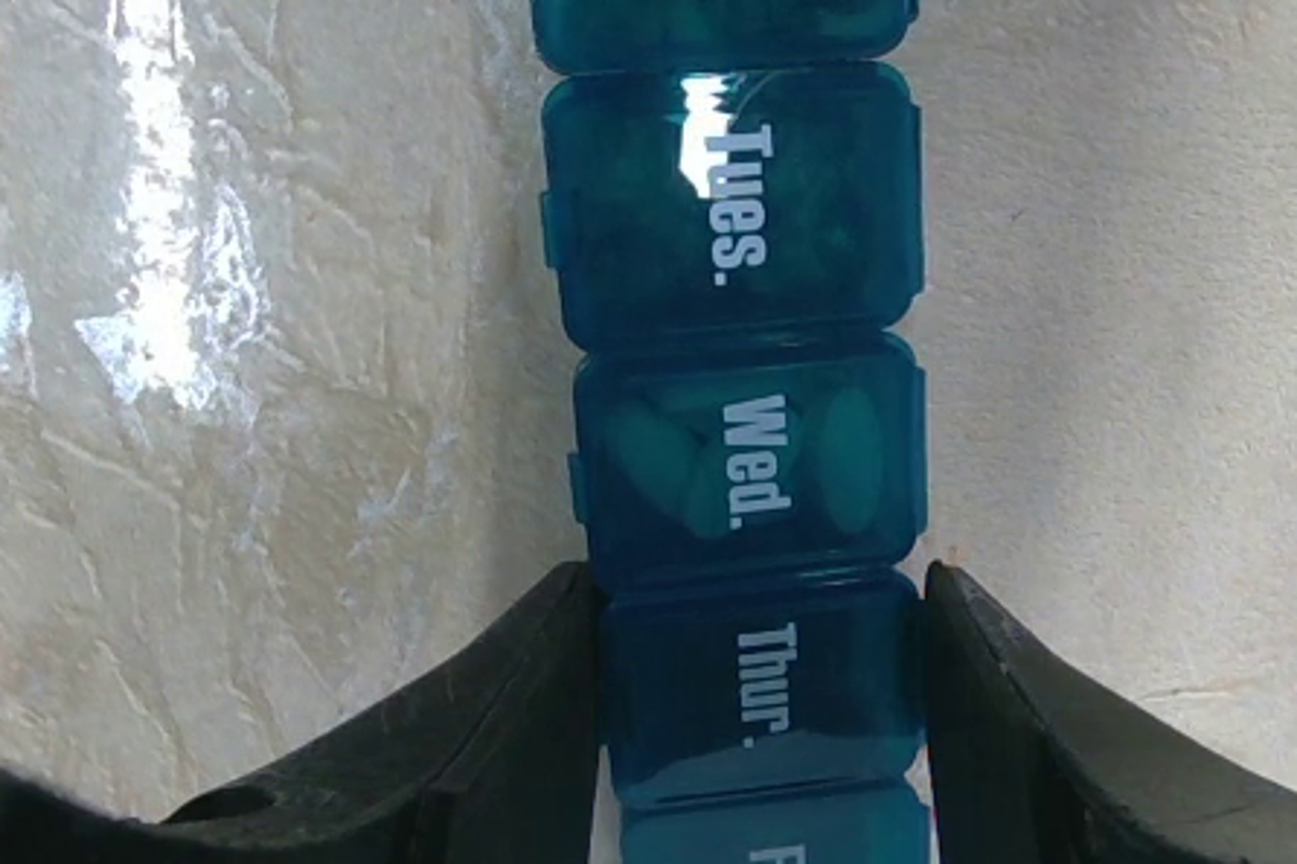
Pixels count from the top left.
How long is the teal-blue pill organiser at pixel (716, 202), measured along its longest visible side in mm?
40 millimetres
For a 60 millimetres opening, is the teal-blue pill organiser at pixel (716, 202) narrow enough?
yes
